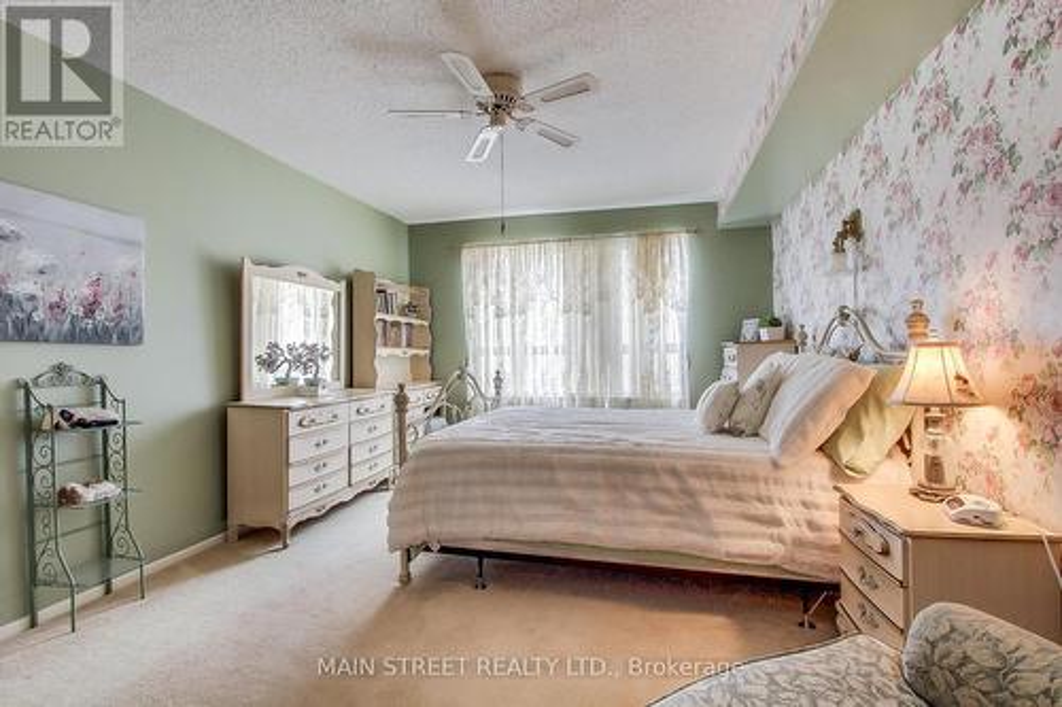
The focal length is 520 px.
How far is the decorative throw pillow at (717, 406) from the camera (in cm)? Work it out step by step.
Edges: (726, 380), (704, 432)
Real size ≈ 30.7 cm
Apparent size = √((726 − 704)² + (432 − 380)²) = 56 px
Depth = focal length × real size ÷ apparent size = 520 × 30.7 ÷ 56 = 285.1 cm
